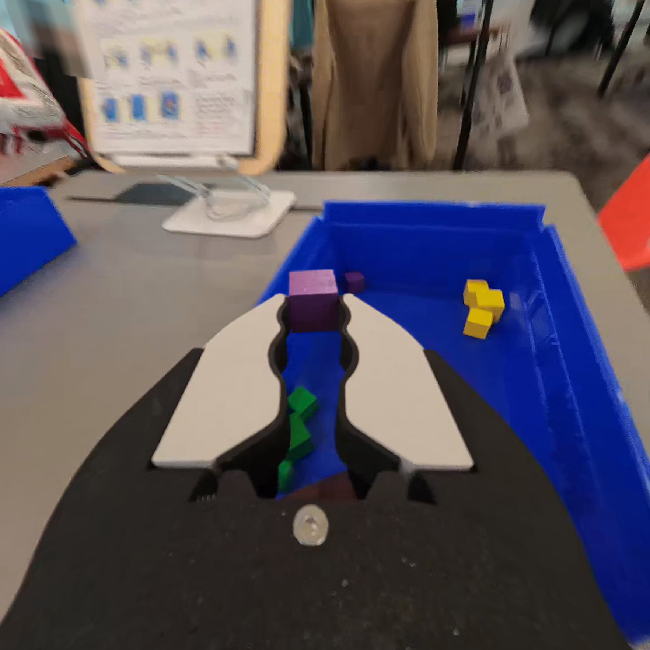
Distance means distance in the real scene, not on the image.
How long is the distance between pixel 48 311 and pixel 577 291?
1.990 ft

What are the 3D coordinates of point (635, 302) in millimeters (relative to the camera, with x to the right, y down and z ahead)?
(320, -24, 322)

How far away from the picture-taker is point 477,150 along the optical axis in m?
2.459

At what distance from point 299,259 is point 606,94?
15.220 ft

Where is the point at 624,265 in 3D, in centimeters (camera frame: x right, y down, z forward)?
(130.0, -26.3, 134.9)

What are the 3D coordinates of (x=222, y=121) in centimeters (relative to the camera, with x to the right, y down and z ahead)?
(-13.7, -26.7, 38.0)

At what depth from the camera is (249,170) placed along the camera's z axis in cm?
39.1

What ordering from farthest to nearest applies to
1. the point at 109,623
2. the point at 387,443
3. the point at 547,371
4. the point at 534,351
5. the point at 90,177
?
the point at 90,177
the point at 534,351
the point at 547,371
the point at 387,443
the point at 109,623

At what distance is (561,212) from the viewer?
1.485 feet

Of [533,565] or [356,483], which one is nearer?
[533,565]

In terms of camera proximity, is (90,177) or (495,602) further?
(90,177)

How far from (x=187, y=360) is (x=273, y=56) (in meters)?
0.418

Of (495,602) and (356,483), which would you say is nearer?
(495,602)

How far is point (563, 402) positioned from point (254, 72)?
457 mm

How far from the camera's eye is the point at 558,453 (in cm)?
18.4

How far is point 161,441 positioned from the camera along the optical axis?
0.065 metres

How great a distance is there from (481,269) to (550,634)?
337 mm

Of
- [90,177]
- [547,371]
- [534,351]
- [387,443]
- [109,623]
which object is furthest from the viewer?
[90,177]

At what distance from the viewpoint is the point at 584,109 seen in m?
2.883

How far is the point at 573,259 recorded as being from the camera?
1.238 ft

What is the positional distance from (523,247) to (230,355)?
315 mm

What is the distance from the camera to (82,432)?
0.917ft

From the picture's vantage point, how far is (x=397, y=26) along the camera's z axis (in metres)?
1.249
